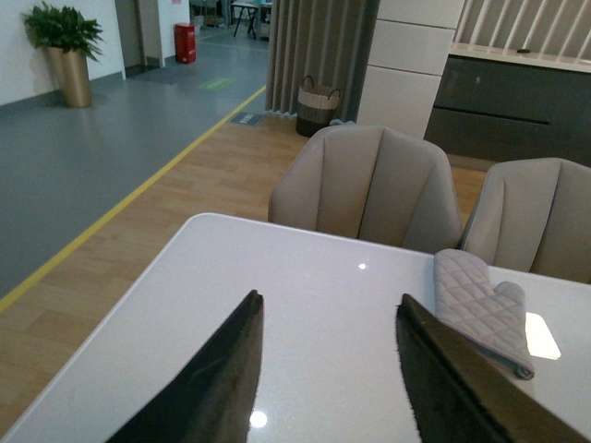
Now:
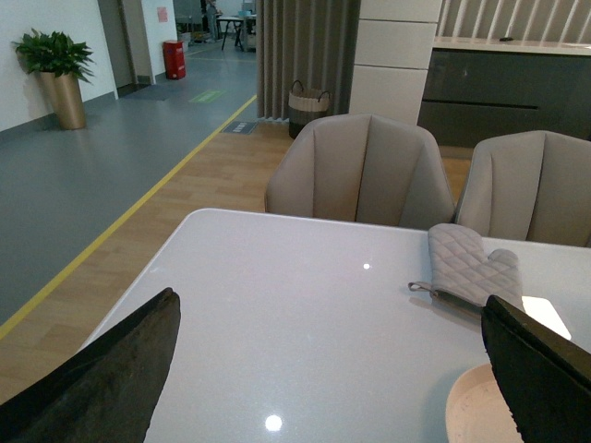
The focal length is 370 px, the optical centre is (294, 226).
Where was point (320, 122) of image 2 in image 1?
[331, 130]
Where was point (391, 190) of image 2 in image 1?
[398, 206]
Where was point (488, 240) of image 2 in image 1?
[494, 270]
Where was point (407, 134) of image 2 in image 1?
[419, 151]
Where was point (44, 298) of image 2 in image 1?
[38, 282]
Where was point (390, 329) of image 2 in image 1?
[389, 362]
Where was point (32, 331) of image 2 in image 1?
[24, 316]
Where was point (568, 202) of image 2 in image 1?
[578, 233]
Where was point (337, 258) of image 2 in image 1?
[339, 279]
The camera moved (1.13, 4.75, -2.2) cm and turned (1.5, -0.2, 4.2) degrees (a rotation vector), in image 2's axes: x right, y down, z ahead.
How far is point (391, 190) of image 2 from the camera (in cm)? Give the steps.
In image 1: (398, 206)
Lens distortion: small
With the camera's turn undone = (398, 206) rotated by (-1.5, 0.2, -4.2) degrees = (398, 208)
Parallax in y = 208 - 190 = 18 px
Pixels from centre = 208 - 226 = -18 px
Depth = (focal length * move down - pixels from centre * move ahead) / parallax = (370 * 4.75 - (-18) * (-2.2)) / 18 = (1757.5 - 39.6) / 18 = 1717.9 / 18 = 95.4 cm
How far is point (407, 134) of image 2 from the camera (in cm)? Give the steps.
In image 1: (419, 151)
Lens distortion: small
With the camera's turn undone = (419, 151) rotated by (-1.5, 0.2, -4.2) degrees = (414, 152)
Parallax in y = 152 - 134 = 18 px
Pixels from centre = 152 - 226 = -74 px
Depth = (focal length * move down - pixels from centre * move ahead) / parallax = (370 * 4.75 - (-74) * (-2.2)) / 18 = (1757.5 - 162.8) / 18 = 1594.7 / 18 = 88.6 cm
